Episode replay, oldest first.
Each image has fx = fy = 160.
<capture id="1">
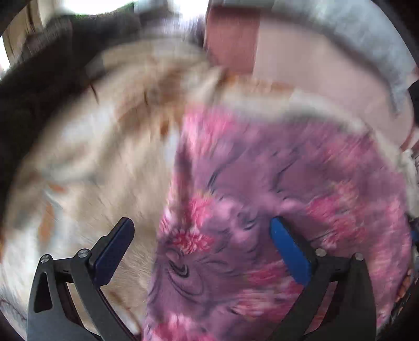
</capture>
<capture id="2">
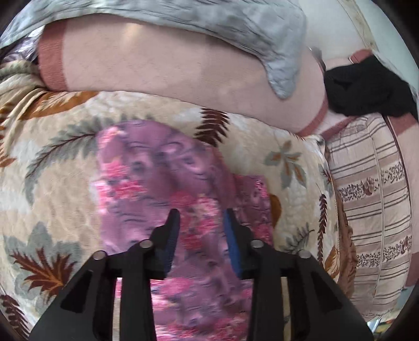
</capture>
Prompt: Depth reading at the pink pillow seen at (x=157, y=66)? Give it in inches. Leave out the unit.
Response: 9.3

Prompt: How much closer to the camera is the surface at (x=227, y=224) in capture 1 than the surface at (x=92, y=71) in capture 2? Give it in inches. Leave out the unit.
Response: 4.0

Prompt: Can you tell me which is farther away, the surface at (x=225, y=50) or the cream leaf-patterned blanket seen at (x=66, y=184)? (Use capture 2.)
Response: surface at (x=225, y=50)

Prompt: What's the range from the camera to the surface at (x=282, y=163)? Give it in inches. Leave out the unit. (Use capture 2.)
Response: 13.1

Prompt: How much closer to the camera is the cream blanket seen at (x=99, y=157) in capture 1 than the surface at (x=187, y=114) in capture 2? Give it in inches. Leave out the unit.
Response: 5.6

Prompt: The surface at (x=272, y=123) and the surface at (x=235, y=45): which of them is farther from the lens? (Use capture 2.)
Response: surface at (x=272, y=123)

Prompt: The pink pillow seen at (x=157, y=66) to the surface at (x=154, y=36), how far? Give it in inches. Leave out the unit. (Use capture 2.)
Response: 2.4

